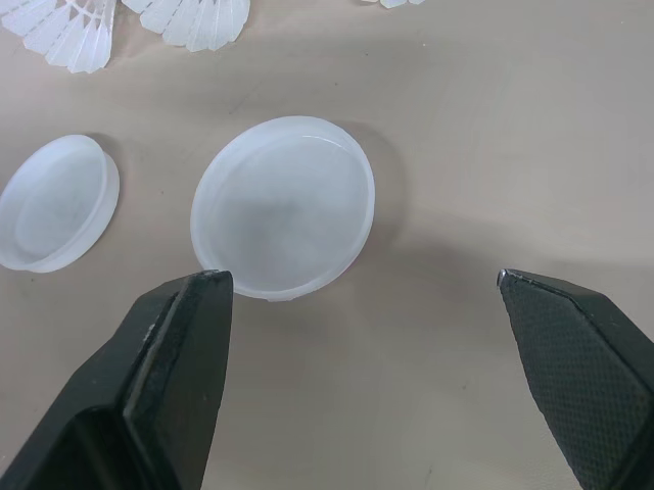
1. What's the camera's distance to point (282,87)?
153 mm
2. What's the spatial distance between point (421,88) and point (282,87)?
54 mm
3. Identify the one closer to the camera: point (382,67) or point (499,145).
Point (499,145)
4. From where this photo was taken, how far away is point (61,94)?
205 mm
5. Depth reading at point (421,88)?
130 mm
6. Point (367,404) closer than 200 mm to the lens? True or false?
True
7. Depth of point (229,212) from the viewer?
136 mm
